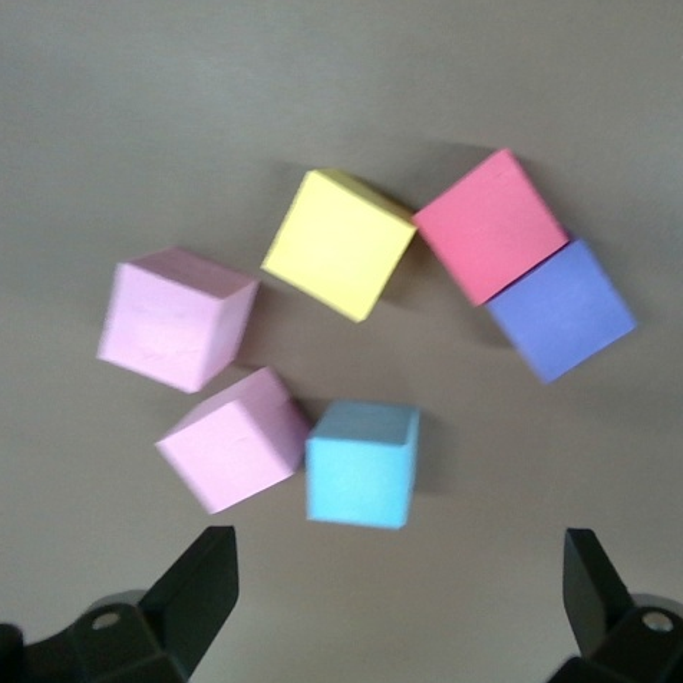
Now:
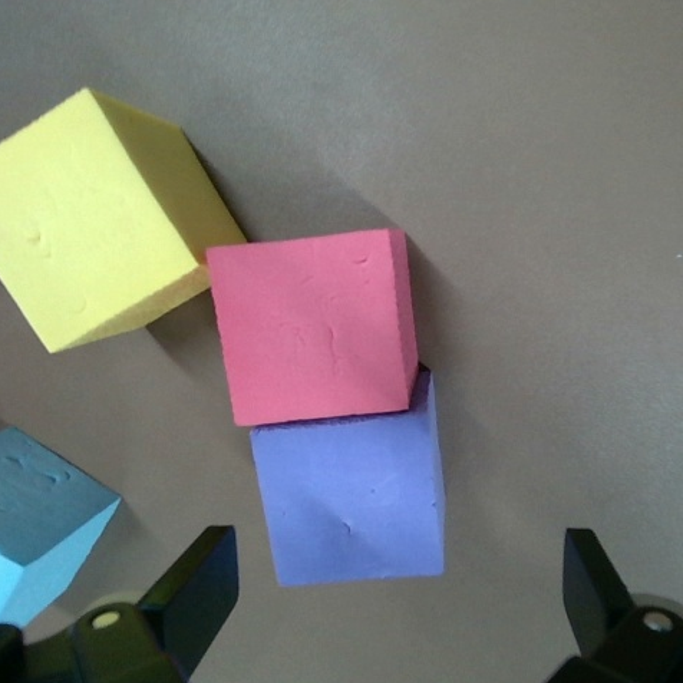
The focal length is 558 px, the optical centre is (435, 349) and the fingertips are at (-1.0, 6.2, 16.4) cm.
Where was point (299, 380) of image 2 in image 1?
[500, 260]
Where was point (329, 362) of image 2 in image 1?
[511, 240]
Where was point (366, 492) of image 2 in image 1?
[569, 301]
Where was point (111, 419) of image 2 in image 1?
[387, 364]
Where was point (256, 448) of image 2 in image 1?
[495, 311]
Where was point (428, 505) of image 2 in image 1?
[606, 291]
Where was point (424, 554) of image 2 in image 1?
[621, 320]
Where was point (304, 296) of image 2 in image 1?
[479, 211]
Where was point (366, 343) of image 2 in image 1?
[525, 218]
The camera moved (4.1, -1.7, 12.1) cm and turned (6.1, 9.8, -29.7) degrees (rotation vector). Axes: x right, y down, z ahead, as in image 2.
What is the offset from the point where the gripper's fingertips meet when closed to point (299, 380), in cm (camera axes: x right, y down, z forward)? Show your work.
In image 1: (500, 260)
Lens distortion: small
With the camera's turn undone = (500, 260) rotated by (-6.1, -9.8, 29.7) degrees = (428, 337)
Shift in x = 428 - 299 = 129 px
Pixels from centre = 428 - 435 = -7 px
Depth = (focal length * move right - pixels from centre * move ahead) / shift = (558 * 4.1 - (-7) * 12.1) / 129 = (2287.8 - (-84.7)) / 129 = 2372.5 / 129 = 18.4 cm
Right of the camera = (x - centre x) * depth / focal length = (299 - 435) * 18.4 / 558 = -4.5 cm
Down from the camera = (y - centre y) * depth / focal length = (380 - 349) * 18.4 / 558 = 1.0 cm
Offset = (right, down, depth) - fingertips = (-4.5, 1.0, 18.4) - (-1.0, 6.2, 16.4) = (-3.5, -5.2, 2.0) cm
Between the fingers? no
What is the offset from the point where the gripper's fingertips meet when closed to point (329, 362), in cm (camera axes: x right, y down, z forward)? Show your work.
In image 1: (511, 240)
Lens distortion: small
With the camera's turn undone = (511, 240) rotated by (-6.1, -9.8, 29.7) degrees = (447, 326)
Shift in x = 447 - 329 = 118 px
Pixels from centre = 447 - 435 = 12 px
Depth = (focal length * move right - pixels from centre * move ahead) / shift = (558 * 4.1 - 12 * 12.1) / 118 = (2287.8 - 145.2) / 118 = 2142.6 / 118 = 18.2 cm
Right of the camera = (x - centre x) * depth / focal length = (329 - 435) * 18.2 / 558 = -3.5 cm
Down from the camera = (y - centre y) * depth / focal length = (362 - 349) * 18.2 / 558 = 0.4 cm
Offset = (right, down, depth) - fingertips = (-3.5, 0.4, 18.2) - (-1.0, 6.2, 16.4) = (-2.5, -5.8, 1.8) cm
Between the fingers? no
